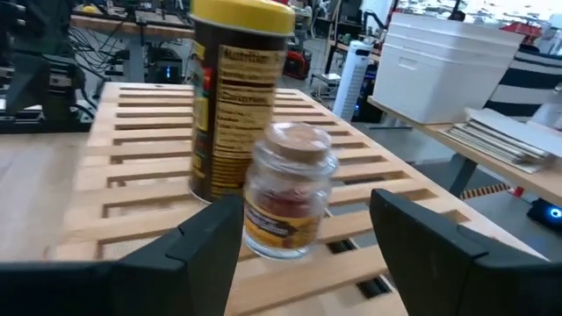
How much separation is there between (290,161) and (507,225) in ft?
7.81

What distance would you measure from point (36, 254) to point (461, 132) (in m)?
1.08

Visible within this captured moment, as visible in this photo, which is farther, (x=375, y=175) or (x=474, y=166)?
(x=474, y=166)

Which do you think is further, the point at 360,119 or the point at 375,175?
the point at 360,119

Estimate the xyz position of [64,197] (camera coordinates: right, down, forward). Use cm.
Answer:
(-30.1, 5.6, 39.6)

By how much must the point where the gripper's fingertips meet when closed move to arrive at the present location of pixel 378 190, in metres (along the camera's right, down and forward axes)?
(0.025, -0.007, -0.006)

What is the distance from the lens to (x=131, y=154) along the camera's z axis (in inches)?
7.97

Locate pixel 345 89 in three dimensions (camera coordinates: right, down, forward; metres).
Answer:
(0.517, -0.525, 2.225)

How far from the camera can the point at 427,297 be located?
7.3 cm

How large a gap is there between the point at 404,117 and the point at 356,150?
0.89 metres

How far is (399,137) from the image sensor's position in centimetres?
315.8

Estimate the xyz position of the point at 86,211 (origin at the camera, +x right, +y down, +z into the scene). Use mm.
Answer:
(-100, 28, 146)

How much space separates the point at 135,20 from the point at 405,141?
2704 mm

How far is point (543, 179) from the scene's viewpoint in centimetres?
75.1

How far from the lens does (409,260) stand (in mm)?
80

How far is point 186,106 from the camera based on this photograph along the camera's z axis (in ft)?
0.99

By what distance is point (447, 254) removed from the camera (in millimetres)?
65

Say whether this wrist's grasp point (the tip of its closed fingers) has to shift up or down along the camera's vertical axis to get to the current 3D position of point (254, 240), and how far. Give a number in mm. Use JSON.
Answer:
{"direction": "down", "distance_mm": 21}

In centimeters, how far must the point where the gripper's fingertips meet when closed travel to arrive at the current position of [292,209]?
1.4

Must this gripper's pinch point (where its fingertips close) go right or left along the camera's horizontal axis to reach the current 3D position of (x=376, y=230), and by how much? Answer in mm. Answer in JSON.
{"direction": "right", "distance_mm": 23}

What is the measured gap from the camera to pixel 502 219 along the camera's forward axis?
193.4cm

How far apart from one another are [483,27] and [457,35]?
0.12 metres

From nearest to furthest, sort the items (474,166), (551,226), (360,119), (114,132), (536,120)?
(114,132) < (474,166) < (536,120) < (551,226) < (360,119)

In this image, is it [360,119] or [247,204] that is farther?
[360,119]

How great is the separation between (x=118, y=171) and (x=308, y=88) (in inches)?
159.24

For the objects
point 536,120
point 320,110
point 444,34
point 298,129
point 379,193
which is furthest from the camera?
point 536,120

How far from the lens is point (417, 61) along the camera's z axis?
958 millimetres
